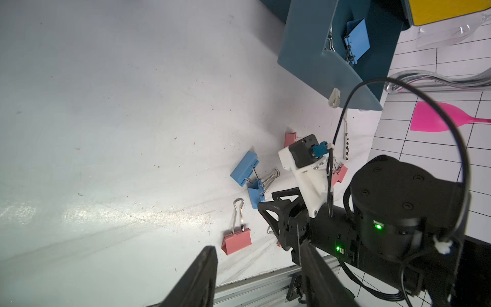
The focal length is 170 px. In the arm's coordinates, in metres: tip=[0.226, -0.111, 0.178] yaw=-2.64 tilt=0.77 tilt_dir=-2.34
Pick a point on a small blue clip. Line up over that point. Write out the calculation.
Small blue clip: at (243, 172)
Going straight down, the gripper lands at: (163, 172)
Offset right in the image ≈ 0.109 m
Offset up in the image ≈ -0.023 m
Image right, in the arm's axes = (cos(yaw), sin(yaw)) = (cos(-2.64), sin(-2.64)) = (-0.877, -0.481)
Image up, in the arm's axes = (-sin(yaw), cos(yaw)) = (0.481, -0.877)
Move = offset right × image right + offset up × image up = 0.109 × (-0.877, -0.481) + (-0.023) × (0.481, -0.877) = (-0.107, -0.032) m
Target = tip + move = (0.226, -0.111) + (-0.107, -0.032) = (0.119, -0.143) m
Length of the move = √((-0.107)² + (-0.032)²) = 0.112 m
Lined up to begin with (within 0.02 m)? 0.112 ≥ 0.02, so no
